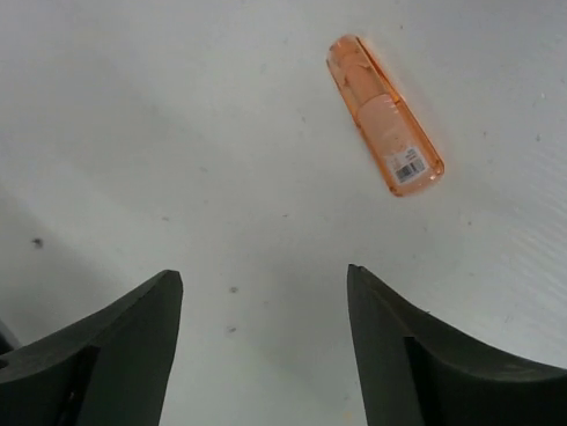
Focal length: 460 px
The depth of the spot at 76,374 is 0.074 m.
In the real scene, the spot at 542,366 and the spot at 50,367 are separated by 0.080 m, point to point.
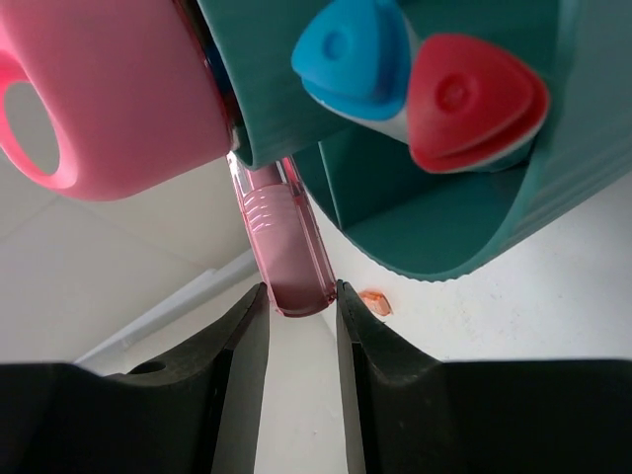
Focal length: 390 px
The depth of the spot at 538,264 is 0.199 m.
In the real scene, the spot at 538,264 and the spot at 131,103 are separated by 0.199 m, point to point.
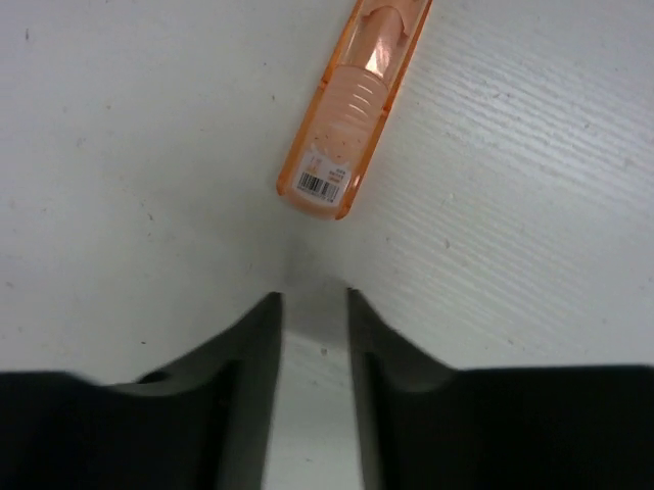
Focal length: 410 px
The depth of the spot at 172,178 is 0.153 m.
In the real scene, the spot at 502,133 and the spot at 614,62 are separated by 0.038 m, point to point.
